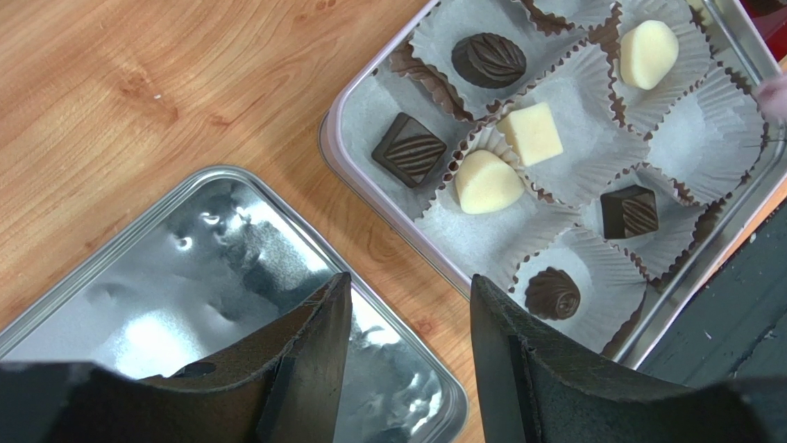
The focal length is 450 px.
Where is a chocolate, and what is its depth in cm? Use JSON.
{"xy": [530, 133], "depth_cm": 21.8}
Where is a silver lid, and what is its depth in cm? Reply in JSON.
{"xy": [202, 278], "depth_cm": 20.5}
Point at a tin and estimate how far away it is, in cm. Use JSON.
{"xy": [735, 42], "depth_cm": 22.4}
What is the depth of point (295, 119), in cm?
21.1
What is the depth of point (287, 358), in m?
0.08
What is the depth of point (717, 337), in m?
0.30
